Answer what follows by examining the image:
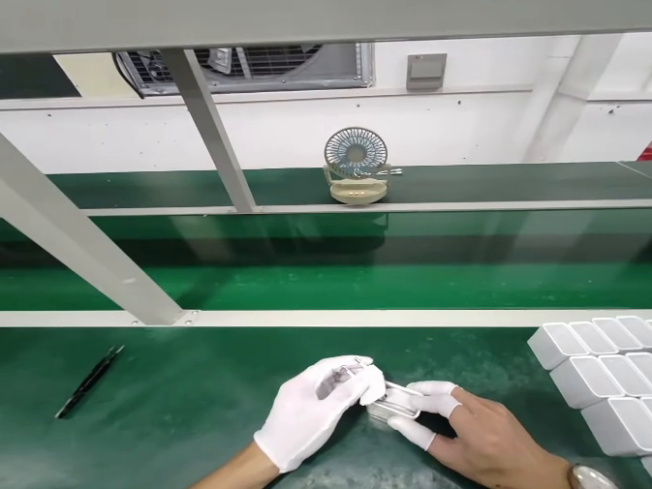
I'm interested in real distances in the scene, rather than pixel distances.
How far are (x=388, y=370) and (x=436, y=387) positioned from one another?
105 mm

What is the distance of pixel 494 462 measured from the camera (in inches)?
7.78

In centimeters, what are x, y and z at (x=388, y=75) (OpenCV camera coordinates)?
(36.6, -124.2, 186.3)

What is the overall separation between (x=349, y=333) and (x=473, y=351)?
176 mm

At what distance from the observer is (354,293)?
0.509 meters

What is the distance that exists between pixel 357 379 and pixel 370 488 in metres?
0.133

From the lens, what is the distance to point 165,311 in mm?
482

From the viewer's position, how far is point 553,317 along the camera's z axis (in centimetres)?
35.6

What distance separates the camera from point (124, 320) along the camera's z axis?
0.500m

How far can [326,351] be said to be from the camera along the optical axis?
1.333 ft

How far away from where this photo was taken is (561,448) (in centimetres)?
25.4

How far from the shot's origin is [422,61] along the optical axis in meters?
1.762

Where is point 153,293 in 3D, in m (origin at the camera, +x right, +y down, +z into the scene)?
(-0.245, 0.095, 0.457)

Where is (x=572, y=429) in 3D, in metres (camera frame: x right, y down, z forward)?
(0.267, 0.264, 0.269)

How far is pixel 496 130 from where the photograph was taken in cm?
202.9
